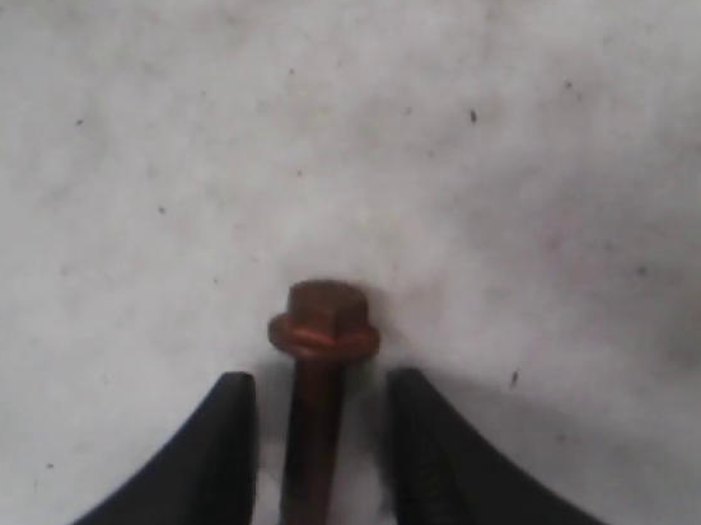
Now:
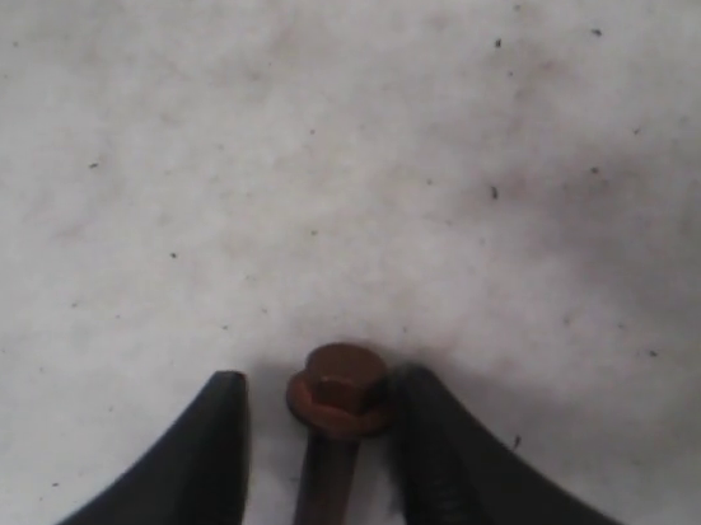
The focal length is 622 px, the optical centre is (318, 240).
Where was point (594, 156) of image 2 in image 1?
[567, 71]
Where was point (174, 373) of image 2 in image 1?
[166, 331]
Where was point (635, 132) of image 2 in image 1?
[605, 44]
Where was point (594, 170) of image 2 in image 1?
[568, 85]
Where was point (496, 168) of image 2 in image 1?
[473, 91]
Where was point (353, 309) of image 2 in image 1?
[341, 248]
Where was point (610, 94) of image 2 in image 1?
[577, 9]
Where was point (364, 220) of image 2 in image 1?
[347, 156]
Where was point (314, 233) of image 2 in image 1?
[299, 173]
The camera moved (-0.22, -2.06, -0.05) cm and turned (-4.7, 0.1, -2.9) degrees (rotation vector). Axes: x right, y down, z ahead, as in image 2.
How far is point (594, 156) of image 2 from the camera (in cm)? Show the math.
Match in image 1: (567, 71)
Lens distortion: small
Without the rotation = (567, 71) rotated by (4.7, -0.1, 2.9) degrees = (582, 28)
Parallax in y = 28 - 156 = -128 px
Pixels from centre = 28 - 240 = -212 px
Depth = (focal length × move down - pixels from centre × move ahead) / parallax = (622 × (-2.06) - (-212) × (-0.05)) / (-128) = (-1281.32 - 10.6) / (-128) = -1291.92 / (-128) = 10.1 cm
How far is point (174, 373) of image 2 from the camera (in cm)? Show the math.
Match in image 1: (166, 331)
Lens distortion: small
Without the rotation = (166, 331) rotated by (4.7, -0.1, 2.9) degrees = (163, 272)
Parallax in y = 272 - 373 = -101 px
Pixels from centre = 272 - 240 = 32 px
Depth = (focal length × move down - pixels from centre × move ahead) / parallax = (622 × (-2.06) - 32 × (-0.05)) / (-101) = (-1281.32 - (-1.6)) / (-101) = -1279.72 / (-101) = 12.7 cm
